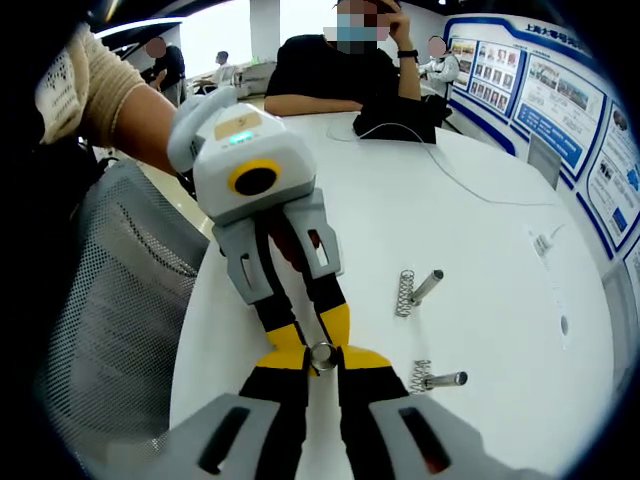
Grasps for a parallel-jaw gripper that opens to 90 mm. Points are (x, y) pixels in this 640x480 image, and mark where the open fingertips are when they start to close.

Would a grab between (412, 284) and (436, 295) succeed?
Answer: Yes

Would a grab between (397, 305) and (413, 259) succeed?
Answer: No

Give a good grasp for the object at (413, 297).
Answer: [[420, 314], [428, 267]]

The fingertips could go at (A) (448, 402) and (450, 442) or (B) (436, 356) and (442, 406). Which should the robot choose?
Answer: B

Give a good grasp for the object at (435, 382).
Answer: [[440, 368], [444, 393]]

